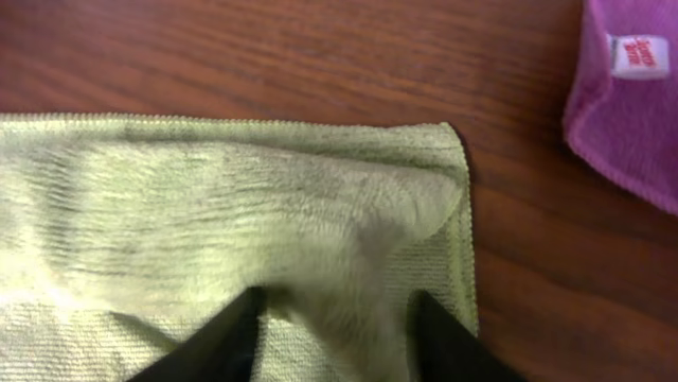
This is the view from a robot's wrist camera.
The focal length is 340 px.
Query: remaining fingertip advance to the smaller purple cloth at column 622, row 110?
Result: About 5.8 cm, forward only.
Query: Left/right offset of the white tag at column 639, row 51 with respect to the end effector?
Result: My estimate is 11.3 cm to the right.
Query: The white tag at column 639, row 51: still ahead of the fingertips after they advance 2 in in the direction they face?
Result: yes
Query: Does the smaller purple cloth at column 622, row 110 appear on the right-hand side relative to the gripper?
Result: yes
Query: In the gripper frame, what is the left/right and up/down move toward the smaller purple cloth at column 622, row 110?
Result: It's 10.8 cm to the right and 4.5 cm up.
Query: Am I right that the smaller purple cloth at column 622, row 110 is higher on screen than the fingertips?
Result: Yes.
